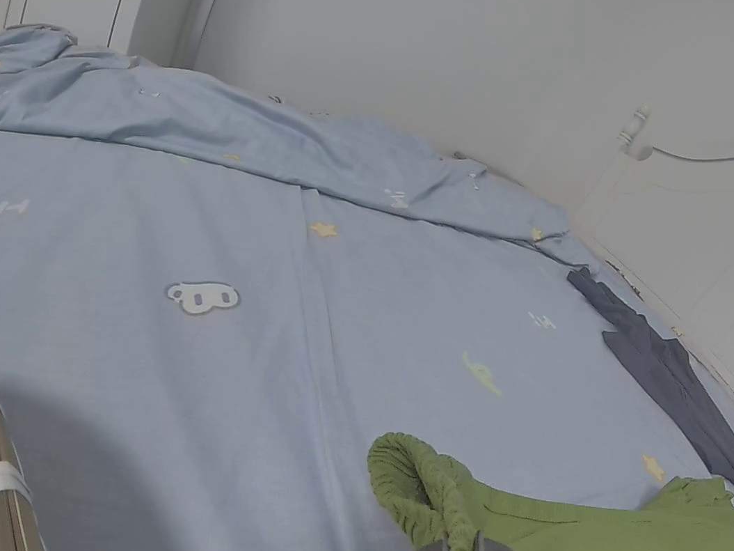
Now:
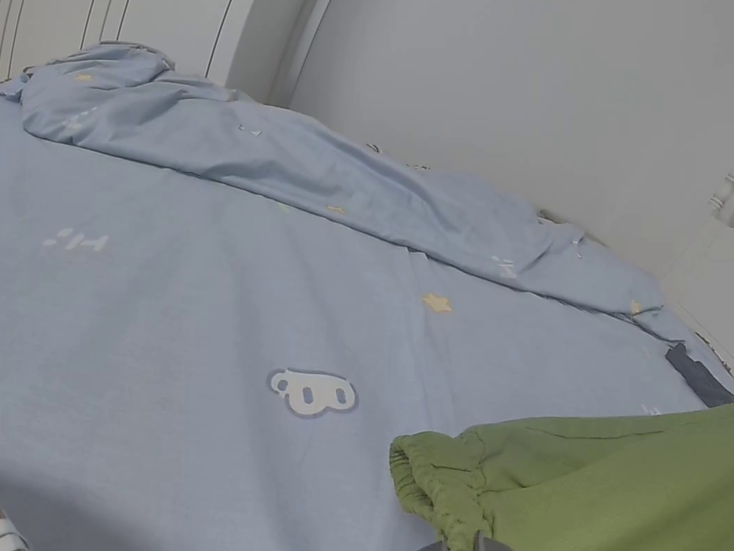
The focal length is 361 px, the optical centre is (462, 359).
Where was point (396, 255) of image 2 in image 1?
[288, 192]
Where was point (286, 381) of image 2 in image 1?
[180, 291]
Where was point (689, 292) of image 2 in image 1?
[600, 224]
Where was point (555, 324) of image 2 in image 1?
[445, 247]
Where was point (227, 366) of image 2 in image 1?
[133, 283]
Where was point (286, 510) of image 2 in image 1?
[177, 377]
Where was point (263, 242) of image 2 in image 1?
[163, 190]
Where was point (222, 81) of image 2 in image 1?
[124, 49]
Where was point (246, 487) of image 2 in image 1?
[147, 363]
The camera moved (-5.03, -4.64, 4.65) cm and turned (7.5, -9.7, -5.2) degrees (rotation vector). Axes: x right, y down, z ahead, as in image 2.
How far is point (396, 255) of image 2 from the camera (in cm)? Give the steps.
Match in image 1: (288, 192)
Lens distortion: too large to triangulate
Depth ≈ 40.7 cm
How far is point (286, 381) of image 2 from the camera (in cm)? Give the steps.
Match in image 1: (180, 291)
Lens distortion: too large to triangulate
Depth ≈ 19.7 cm
